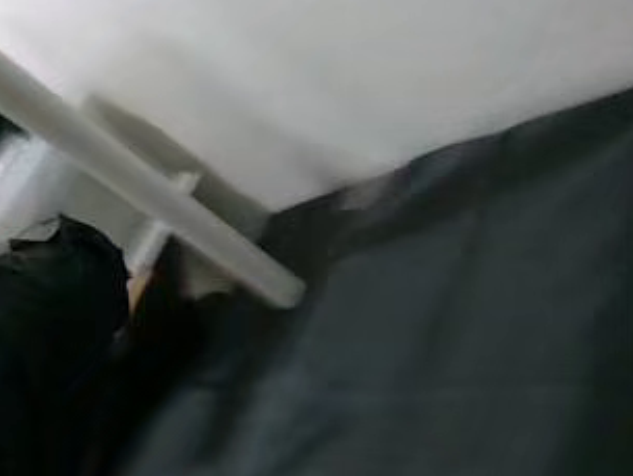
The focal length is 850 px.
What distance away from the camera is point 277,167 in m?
0.87

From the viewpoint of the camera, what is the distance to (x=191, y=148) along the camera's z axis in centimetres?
91.9

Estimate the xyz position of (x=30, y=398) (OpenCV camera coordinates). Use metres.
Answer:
(-0.025, 0.014, 0.076)

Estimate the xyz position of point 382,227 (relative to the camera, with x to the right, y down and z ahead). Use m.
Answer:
(0.061, -0.009, 0.781)

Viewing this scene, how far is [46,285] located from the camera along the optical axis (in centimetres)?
8.5

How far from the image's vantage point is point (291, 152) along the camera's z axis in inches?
32.98

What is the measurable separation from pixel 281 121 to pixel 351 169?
0.08 m

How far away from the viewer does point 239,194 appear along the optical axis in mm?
945

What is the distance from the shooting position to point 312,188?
2.860ft

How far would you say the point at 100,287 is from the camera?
0.10 metres

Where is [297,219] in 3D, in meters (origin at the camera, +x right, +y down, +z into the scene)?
(-0.021, -0.020, 0.921)

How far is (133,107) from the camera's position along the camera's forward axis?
90.2cm

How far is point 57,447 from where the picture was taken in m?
0.08
